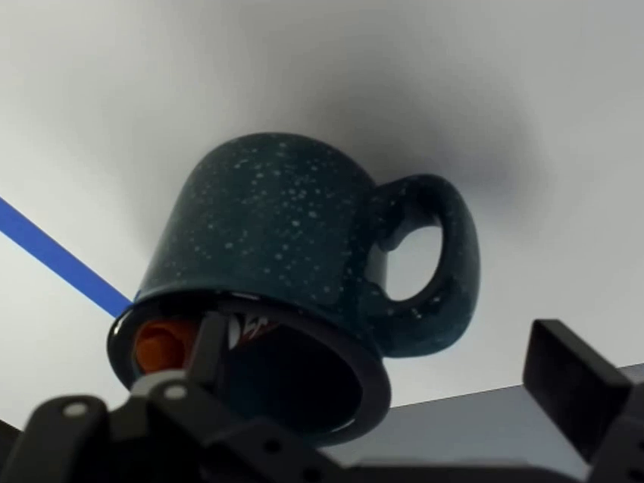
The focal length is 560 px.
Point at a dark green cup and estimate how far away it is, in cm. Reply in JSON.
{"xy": [285, 226], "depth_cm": 18.3}
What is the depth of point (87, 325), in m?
0.366
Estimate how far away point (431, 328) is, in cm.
17.3
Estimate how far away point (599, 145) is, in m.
0.205
